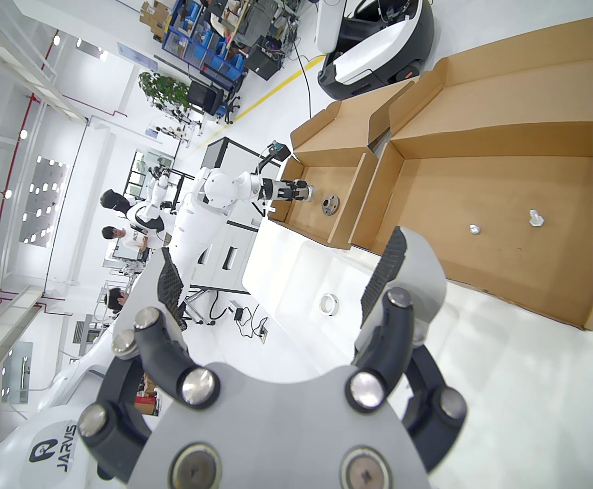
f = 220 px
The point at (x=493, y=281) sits 0.29 meters from the camera.
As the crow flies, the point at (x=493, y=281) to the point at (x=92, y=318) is 6.86 meters.
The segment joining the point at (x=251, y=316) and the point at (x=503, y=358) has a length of 2.20 meters.
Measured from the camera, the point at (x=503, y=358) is 0.26 meters away.
